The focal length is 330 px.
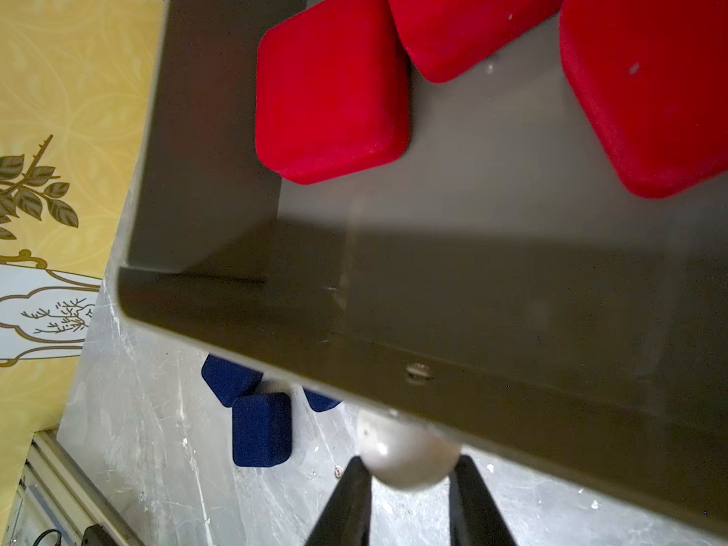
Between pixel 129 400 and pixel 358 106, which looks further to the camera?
pixel 129 400

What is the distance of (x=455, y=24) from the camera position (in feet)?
0.319

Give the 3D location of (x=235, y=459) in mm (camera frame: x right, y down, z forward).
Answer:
(-115, 161, 319)

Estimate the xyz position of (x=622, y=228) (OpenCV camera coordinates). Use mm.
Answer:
(73, -12, 86)

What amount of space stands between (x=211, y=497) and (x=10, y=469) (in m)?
0.427

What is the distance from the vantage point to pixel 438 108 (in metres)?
0.118

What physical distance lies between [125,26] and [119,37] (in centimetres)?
1.9

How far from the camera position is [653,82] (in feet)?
0.240

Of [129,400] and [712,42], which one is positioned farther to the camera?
[129,400]

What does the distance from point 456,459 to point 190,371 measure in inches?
15.82

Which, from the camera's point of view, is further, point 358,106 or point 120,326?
point 120,326

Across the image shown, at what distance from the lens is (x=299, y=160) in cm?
12.2

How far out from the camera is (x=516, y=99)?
0.339ft

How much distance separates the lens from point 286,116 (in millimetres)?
126

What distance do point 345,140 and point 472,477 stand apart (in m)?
0.100

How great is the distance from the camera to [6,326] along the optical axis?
52.9 cm

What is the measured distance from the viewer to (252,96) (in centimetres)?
14.9

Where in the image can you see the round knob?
(407,444)
